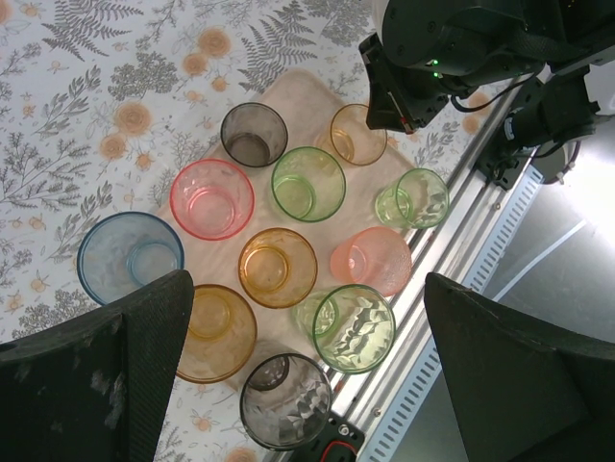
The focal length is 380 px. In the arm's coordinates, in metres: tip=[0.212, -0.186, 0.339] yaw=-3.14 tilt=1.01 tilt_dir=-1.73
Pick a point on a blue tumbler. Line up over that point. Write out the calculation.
Blue tumbler: at (131, 258)
Where the gripper would land: (246, 279)
Offset right in the picture ≈ -0.116 m
Offset up in the picture ≈ 0.019 m
Picture right, in the arm's axes = (cos(yaw), sin(yaw)) = (cos(-3.14), sin(-3.14)) = (-1.000, -0.002)
Picture up, in the arm's axes = (-sin(yaw), cos(yaw)) = (0.002, -1.000)
Move = offset right * picture right + offset up * picture up = -0.116 * (-1.000, -0.002) + 0.019 * (0.002, -1.000) = (0.116, -0.019) m
Goal = tip + move = (0.212, -0.186) + (0.116, -0.019) = (0.328, -0.205) m
Distance to move = sqrt(0.116^2 + (-0.019)^2) = 0.118 m
Already lined up (within 0.02 m)? 0.118 >= 0.02, so no
